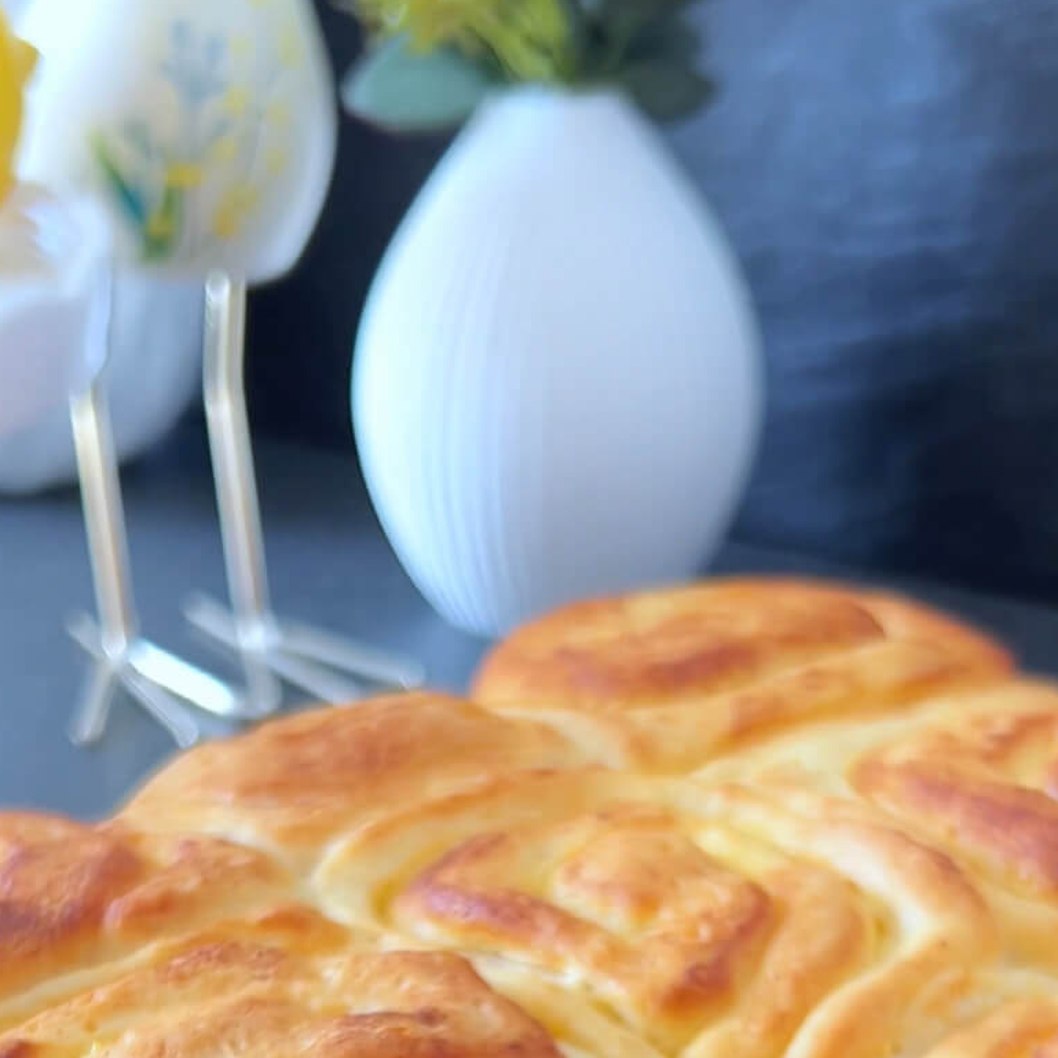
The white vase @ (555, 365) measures 9.5 cm across.
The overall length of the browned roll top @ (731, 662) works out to 9.3 cm.
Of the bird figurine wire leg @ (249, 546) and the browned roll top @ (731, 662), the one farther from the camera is the bird figurine wire leg.
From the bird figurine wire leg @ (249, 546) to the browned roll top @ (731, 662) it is 28.0 cm.
